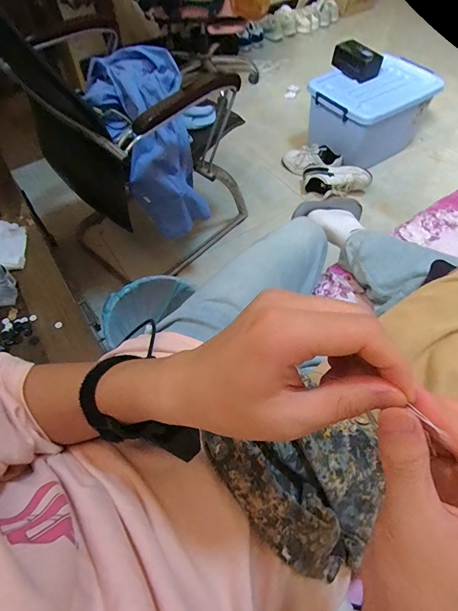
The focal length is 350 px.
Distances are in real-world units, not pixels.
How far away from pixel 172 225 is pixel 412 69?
3.890 feet

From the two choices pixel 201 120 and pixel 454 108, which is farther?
pixel 454 108

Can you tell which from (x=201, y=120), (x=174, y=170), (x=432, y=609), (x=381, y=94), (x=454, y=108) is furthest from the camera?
(x=454, y=108)

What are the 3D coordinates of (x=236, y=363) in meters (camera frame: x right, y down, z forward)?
(0.004, 0.028, 0.169)

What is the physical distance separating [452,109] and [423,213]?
56.44 inches

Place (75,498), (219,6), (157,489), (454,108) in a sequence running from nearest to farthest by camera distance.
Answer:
(75,498), (157,489), (219,6), (454,108)

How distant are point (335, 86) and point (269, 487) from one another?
1.547m

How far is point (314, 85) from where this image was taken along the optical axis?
1.390m

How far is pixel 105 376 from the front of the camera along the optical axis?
26.3cm

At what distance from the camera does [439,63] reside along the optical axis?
2.007m

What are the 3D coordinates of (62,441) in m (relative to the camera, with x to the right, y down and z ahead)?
(-0.151, 0.123, 0.315)

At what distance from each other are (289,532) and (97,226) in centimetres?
134.0

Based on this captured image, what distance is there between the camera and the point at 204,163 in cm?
100.6

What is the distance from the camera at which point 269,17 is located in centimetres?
214.7

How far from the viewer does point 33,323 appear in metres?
0.610

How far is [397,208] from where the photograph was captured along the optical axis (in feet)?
4.752

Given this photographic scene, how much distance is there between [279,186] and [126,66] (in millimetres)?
801

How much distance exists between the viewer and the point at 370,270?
632mm

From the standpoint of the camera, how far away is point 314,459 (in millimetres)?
330

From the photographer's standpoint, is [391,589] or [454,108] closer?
[391,589]

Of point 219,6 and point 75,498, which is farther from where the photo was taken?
point 219,6

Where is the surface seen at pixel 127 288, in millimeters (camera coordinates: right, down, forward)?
(-261, -43, 895)

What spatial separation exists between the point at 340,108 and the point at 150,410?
146.9cm
